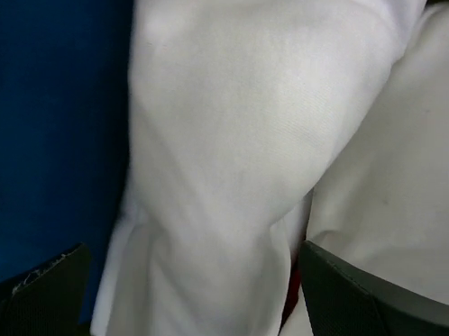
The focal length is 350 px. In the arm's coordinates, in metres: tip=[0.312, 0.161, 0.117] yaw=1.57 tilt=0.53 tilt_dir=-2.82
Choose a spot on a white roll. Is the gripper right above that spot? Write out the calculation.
White roll: pixel (226, 151)
Where the gripper would land: (191, 251)
Error right in the picture ≈ 0.015 m
Error up in the picture ≈ 0.044 m
Picture right, in the arm's axes = (cos(yaw), sin(yaw)) = (cos(1.57), sin(1.57)) = (0.001, 1.000)
Picture up, in the arm's axes = (-sin(yaw), cos(yaw)) = (-1.000, 0.001)
Move = error right × picture right + error up × picture up = 0.015 × (0.001, 1.000) + 0.044 × (-1.000, 0.001) = (-0.044, 0.015) m
Target = tip + move = (0.312, 0.161) + (-0.044, 0.015) = (0.268, 0.176) m
Length of the move = √((-0.044)² + 0.015²) = 0.046 m
Lined up (within 0.02 m)? 0.046 ≥ 0.02, so no
